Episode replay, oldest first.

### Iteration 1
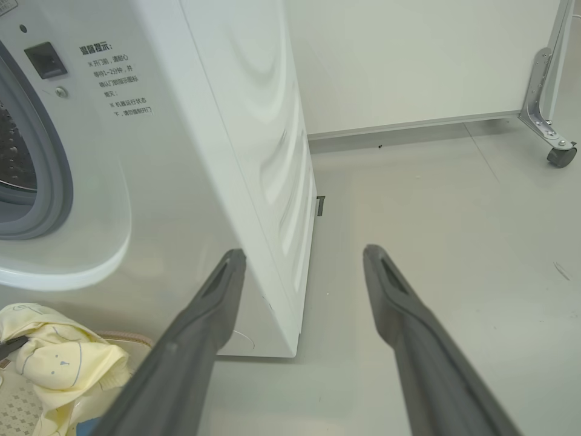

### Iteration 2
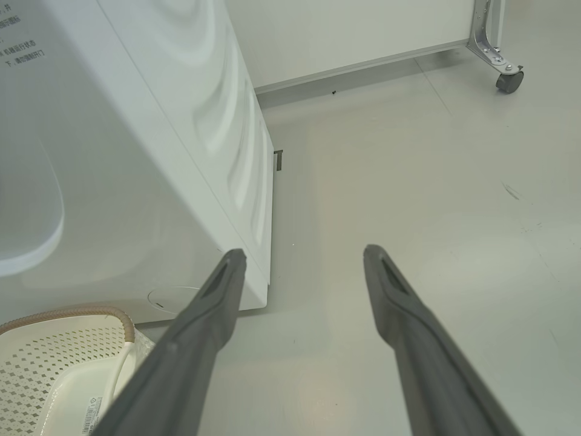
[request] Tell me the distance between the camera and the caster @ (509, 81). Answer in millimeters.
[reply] about 693 mm
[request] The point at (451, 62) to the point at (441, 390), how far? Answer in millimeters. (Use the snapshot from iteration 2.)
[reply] about 1048 mm
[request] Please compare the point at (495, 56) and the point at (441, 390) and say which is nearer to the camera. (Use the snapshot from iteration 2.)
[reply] the point at (441, 390)
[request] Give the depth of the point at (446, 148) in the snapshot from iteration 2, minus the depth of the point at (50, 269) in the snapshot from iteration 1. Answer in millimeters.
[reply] 237 mm
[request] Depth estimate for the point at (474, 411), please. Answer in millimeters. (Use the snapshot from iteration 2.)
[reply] about 55 mm
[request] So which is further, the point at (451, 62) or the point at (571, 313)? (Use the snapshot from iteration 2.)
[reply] the point at (451, 62)
